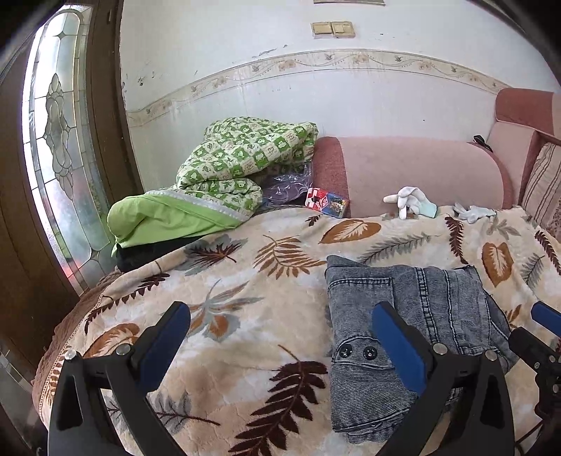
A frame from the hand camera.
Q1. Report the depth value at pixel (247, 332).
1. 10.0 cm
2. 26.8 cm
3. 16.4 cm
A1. 2

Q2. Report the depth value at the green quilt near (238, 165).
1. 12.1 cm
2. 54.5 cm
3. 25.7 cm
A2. 2

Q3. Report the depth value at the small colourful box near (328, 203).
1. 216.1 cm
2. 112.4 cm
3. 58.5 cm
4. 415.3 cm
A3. 3

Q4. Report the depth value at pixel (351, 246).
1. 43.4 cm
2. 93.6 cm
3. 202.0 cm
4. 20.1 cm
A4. 1

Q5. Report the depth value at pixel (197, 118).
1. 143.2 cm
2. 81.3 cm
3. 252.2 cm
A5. 2

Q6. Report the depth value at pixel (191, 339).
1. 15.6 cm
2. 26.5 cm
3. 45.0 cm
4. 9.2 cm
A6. 2

